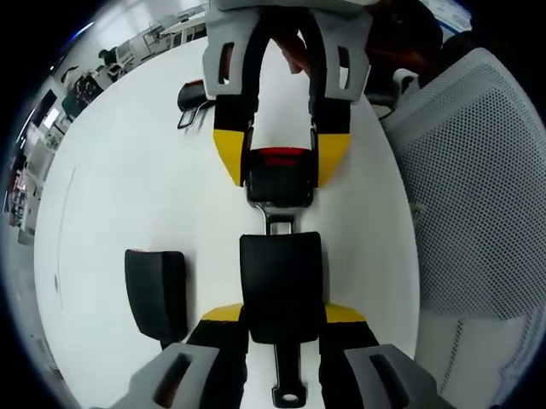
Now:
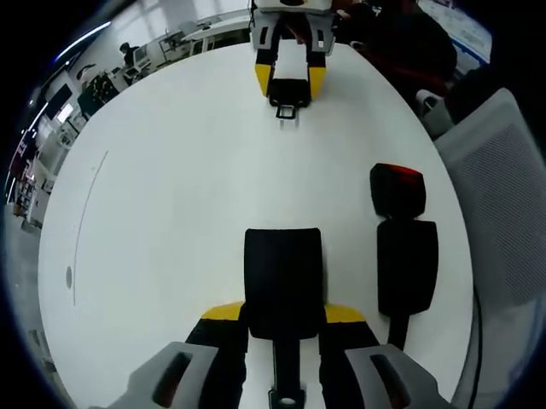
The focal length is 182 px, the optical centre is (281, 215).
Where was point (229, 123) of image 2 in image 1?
[151, 132]
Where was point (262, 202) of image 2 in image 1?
[157, 210]
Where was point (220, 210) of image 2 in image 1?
[132, 219]
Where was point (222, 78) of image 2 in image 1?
[162, 82]
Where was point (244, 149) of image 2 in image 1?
[154, 159]
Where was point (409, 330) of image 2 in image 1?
[306, 356]
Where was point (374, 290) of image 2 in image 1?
hidden
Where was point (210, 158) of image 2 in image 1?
[131, 170]
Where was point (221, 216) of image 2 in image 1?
[132, 224]
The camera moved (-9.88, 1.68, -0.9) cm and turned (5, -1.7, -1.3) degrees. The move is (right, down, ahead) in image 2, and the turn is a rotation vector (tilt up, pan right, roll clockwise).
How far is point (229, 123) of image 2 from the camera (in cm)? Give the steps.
Same point in image 1: (151, 132)
Lens distortion: too large to triangulate
Estimated depth: about 19.6 cm
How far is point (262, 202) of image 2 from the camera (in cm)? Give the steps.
Same point in image 1: (157, 210)
Lens distortion: too large to triangulate
Estimated depth: about 15.8 cm
